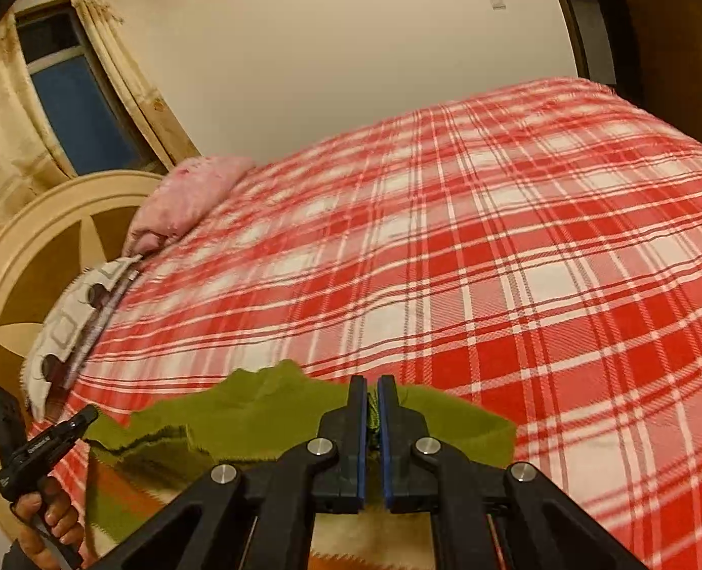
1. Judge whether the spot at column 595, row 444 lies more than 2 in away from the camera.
Yes.
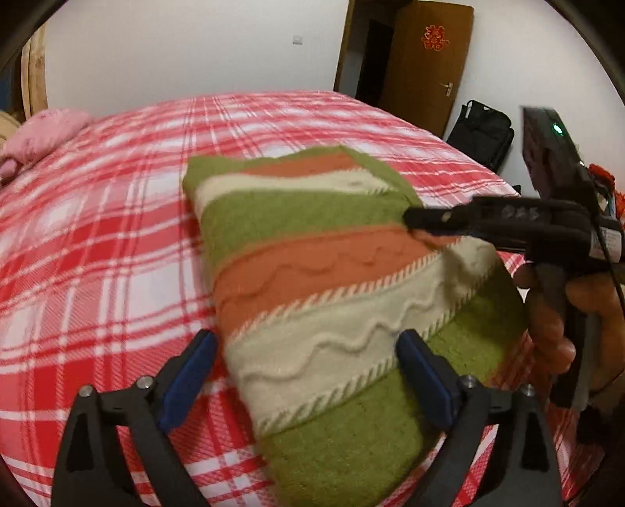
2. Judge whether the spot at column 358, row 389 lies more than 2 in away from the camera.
Yes.
